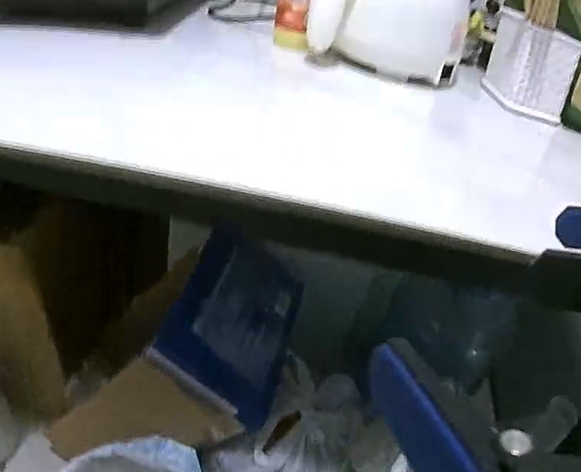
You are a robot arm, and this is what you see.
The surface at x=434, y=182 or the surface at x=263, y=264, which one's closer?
the surface at x=434, y=182

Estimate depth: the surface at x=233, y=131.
33.8 cm

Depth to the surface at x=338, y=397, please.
70.2 cm

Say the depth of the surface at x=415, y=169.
34.6 cm

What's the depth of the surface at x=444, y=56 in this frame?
49.0 cm

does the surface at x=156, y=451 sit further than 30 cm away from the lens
yes

